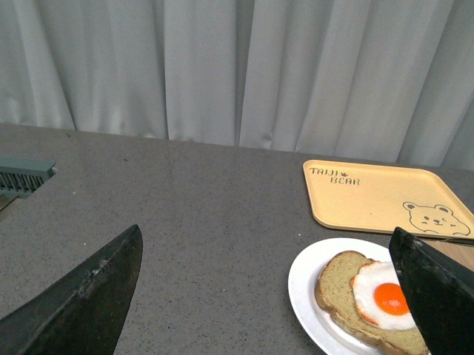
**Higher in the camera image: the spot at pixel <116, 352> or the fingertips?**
The fingertips.

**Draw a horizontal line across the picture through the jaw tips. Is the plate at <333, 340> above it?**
No.

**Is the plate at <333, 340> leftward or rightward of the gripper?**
Right.

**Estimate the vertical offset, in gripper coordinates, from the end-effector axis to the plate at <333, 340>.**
Down: 25.1 centimeters.

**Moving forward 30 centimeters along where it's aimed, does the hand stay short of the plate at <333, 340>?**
No.

